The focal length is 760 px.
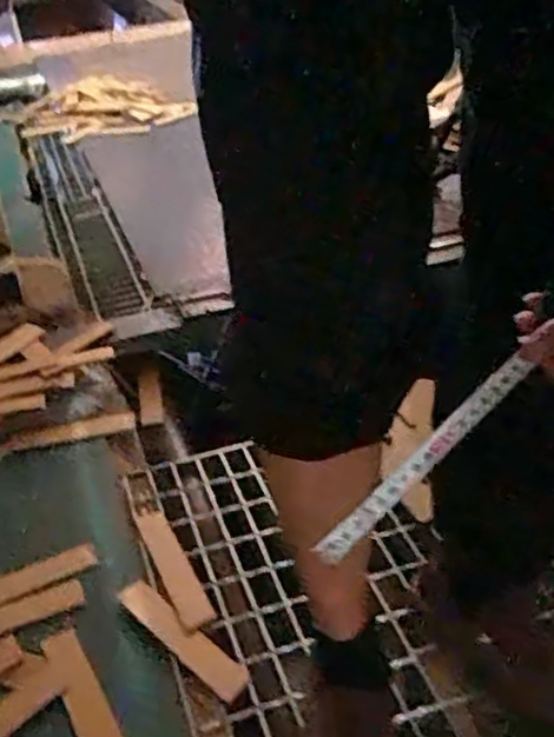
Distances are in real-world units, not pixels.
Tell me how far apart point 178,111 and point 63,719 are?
1.955 meters

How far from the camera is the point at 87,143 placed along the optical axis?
2.310 metres

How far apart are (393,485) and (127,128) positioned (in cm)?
213.6

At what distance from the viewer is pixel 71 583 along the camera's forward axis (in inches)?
35.44

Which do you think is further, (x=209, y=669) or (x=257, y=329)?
(x=257, y=329)

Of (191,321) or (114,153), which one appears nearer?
(191,321)

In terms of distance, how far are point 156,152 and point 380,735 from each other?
2.025m

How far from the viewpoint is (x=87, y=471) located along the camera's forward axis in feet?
3.529

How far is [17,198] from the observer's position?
7.686 feet

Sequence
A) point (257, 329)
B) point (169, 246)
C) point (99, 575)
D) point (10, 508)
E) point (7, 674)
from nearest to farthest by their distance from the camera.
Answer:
1. point (7, 674)
2. point (99, 575)
3. point (10, 508)
4. point (257, 329)
5. point (169, 246)

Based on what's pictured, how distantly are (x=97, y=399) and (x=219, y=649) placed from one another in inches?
20.98

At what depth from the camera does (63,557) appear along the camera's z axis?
3.103 feet

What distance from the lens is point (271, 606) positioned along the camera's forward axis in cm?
85.5

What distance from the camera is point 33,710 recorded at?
774 millimetres

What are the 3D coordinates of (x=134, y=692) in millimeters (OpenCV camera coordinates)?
(-152, 347, 786)

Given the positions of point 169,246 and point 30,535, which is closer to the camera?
point 30,535

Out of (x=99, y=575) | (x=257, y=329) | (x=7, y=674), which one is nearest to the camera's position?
(x=7, y=674)

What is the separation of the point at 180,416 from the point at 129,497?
27.4cm

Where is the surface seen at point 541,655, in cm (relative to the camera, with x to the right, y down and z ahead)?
(26.8, 29.2, 77.9)

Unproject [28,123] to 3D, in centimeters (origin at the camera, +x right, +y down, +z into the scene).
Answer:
(-80.3, -79.4, 243.5)

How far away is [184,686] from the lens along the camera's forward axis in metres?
0.788

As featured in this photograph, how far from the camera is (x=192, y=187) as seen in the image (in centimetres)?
234.7

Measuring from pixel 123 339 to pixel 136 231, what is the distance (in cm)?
103.6
